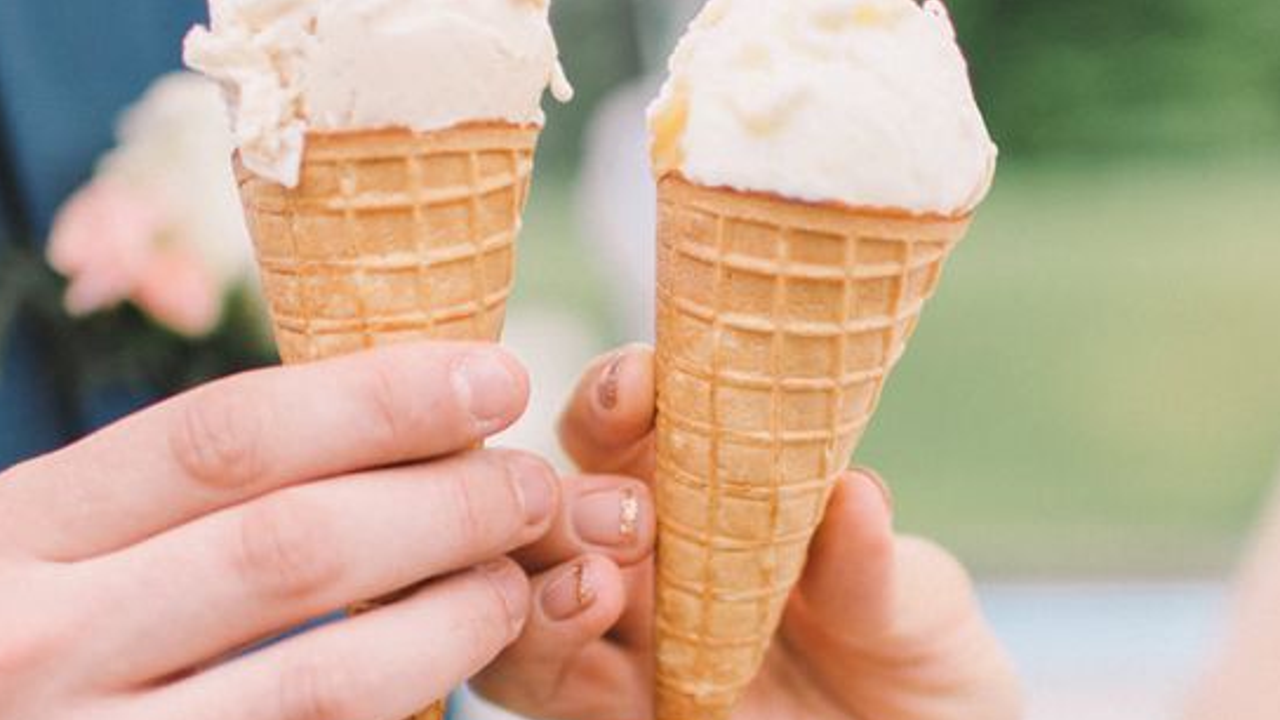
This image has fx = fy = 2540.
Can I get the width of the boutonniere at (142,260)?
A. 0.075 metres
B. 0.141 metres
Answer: A
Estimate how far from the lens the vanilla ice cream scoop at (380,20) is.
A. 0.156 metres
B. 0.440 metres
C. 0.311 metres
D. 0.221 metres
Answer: B
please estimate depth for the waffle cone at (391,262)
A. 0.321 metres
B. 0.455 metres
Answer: B
